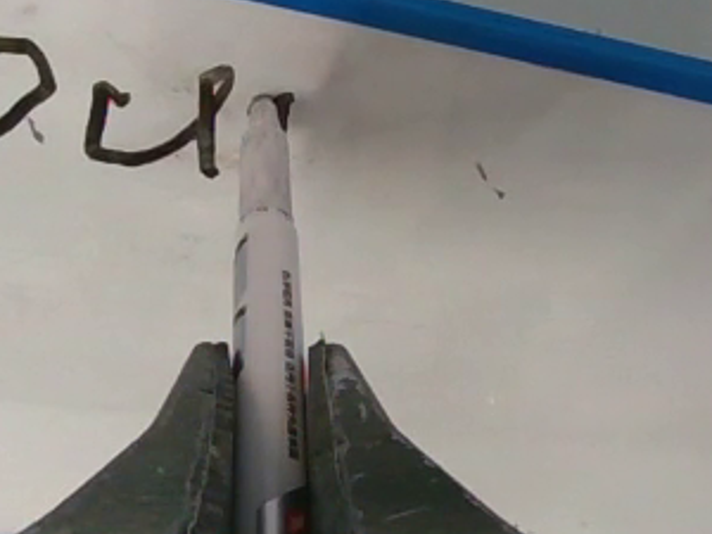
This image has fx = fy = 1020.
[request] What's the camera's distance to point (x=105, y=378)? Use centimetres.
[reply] Around 24.2 cm.
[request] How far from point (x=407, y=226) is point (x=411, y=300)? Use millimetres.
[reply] Around 22 mm.
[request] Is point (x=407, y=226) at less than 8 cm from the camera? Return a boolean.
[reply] False
